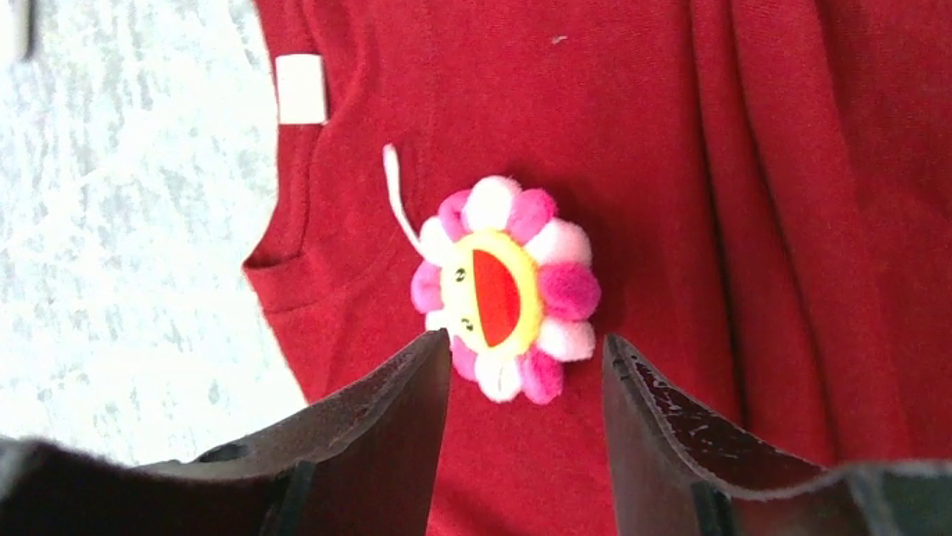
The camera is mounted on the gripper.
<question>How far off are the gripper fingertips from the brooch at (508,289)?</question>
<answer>Approximately 3.2 cm</answer>
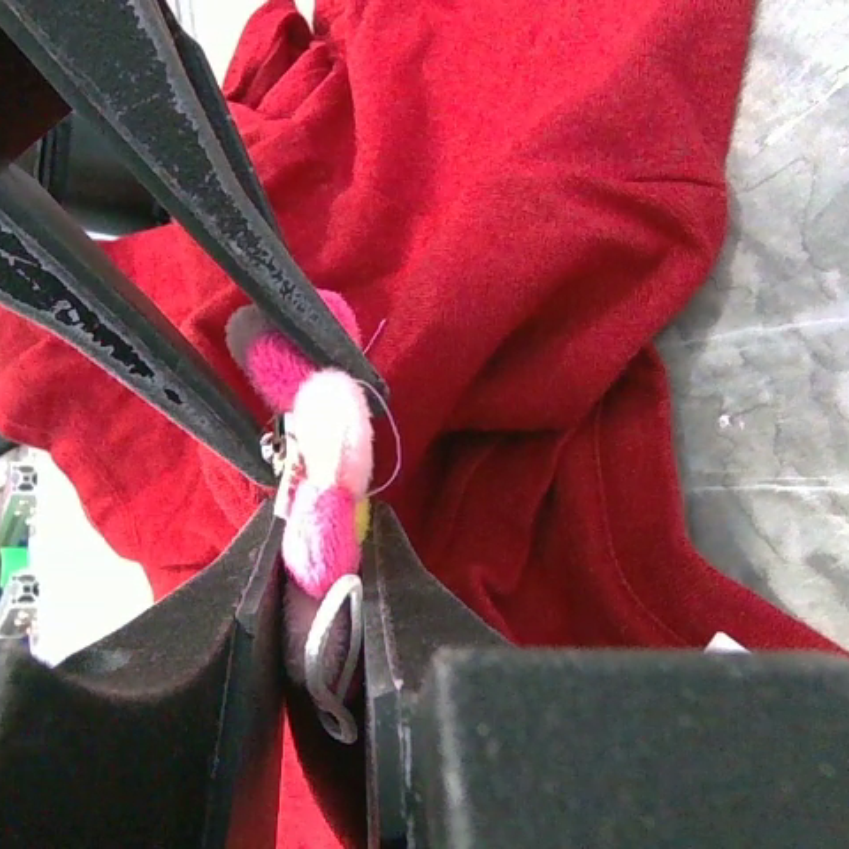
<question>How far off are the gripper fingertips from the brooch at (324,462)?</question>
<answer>Approximately 4.8 cm</answer>
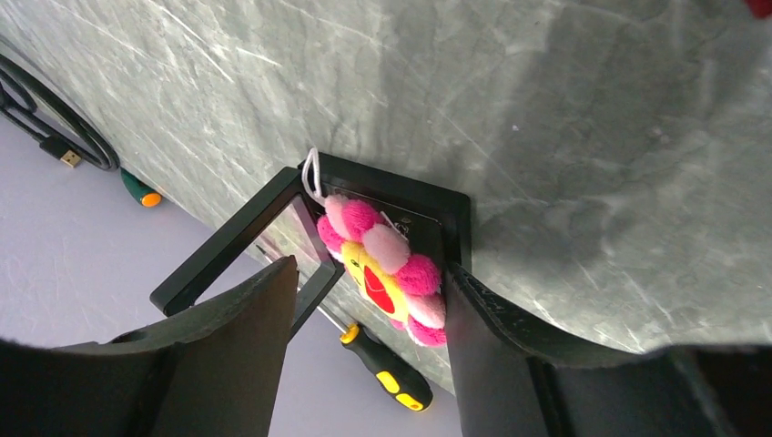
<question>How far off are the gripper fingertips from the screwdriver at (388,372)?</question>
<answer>Approximately 19.0 cm</answer>
